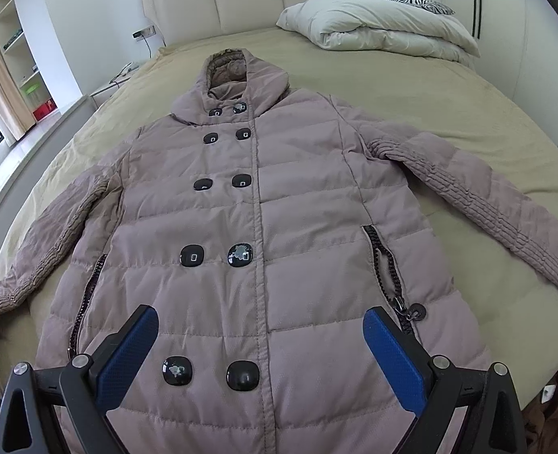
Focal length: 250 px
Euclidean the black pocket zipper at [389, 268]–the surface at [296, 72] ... 620 mm
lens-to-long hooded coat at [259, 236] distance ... 238 mm
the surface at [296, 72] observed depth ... 608 mm
